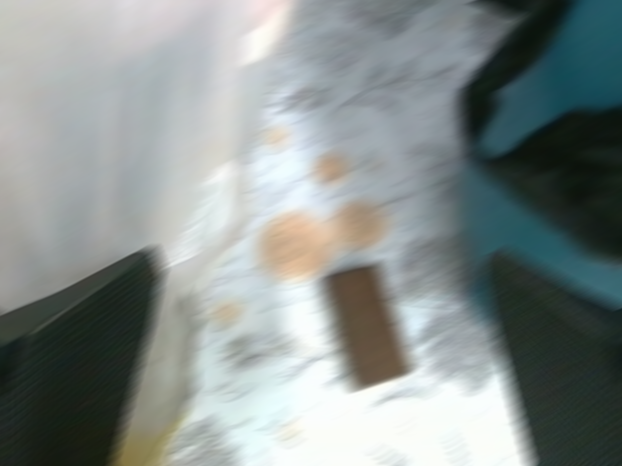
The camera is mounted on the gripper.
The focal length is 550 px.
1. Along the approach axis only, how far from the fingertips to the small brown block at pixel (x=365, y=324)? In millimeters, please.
About 46mm
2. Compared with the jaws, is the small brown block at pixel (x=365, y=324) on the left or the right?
Right
